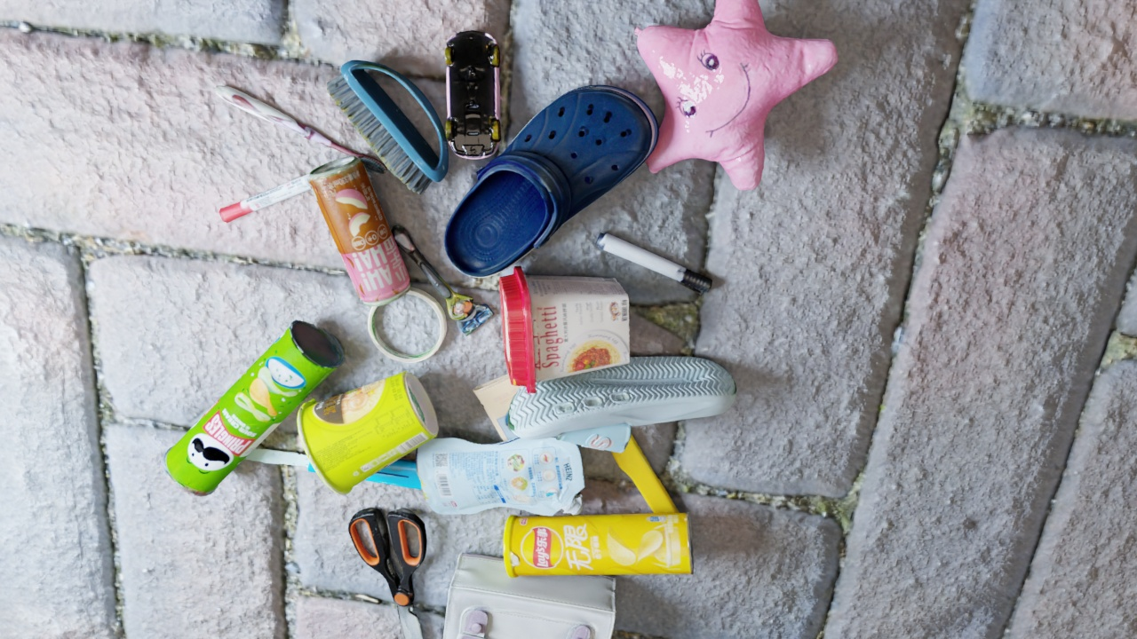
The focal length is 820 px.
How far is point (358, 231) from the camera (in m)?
0.806
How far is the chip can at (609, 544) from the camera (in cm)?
93.7
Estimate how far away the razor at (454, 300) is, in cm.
87.5
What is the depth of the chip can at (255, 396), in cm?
91.3
